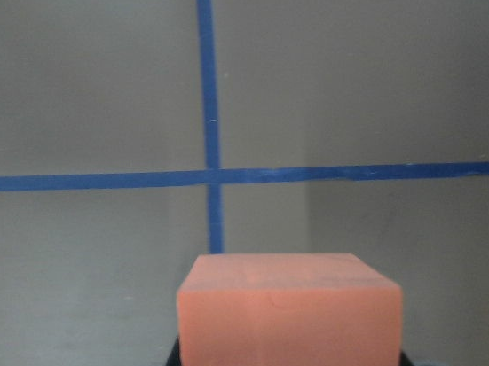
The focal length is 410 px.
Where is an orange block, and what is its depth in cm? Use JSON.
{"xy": [279, 327], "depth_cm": 12.0}
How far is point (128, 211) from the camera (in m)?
0.274
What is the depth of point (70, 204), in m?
0.274
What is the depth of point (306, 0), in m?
0.271
